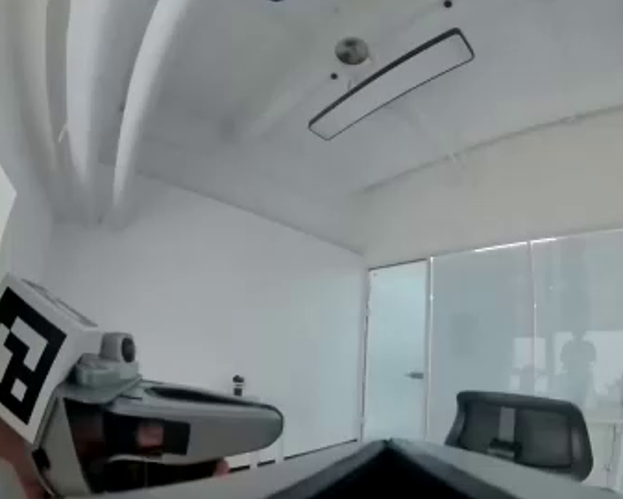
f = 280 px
1. Need to know the nearer one: pixel (x=341, y=411) or pixel (x=542, y=233).
Pixel (x=542, y=233).
2. Let me know the depth of pixel (x=182, y=259).
2.57 m.
3. Depth to pixel (x=180, y=368), please.
2.29 m.
